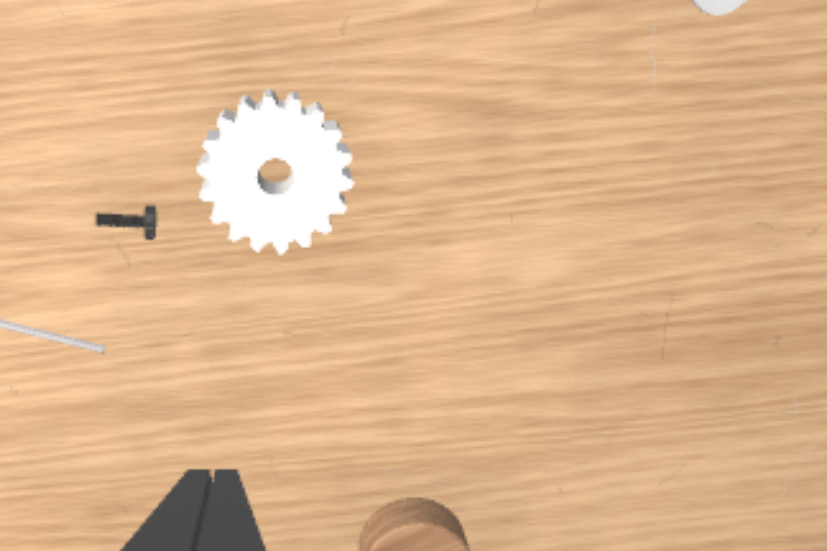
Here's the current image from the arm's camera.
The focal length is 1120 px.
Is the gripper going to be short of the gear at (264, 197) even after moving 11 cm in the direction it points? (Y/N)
Y
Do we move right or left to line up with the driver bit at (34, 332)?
My answer: left.
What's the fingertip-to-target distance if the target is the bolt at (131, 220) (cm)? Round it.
I estimate 28 cm.
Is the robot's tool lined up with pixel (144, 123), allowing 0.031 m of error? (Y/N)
N
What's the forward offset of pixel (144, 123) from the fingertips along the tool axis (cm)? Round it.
Pixel (144, 123) is 28 cm ahead.
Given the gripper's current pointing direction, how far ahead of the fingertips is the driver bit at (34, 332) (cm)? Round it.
Around 28 cm to go.
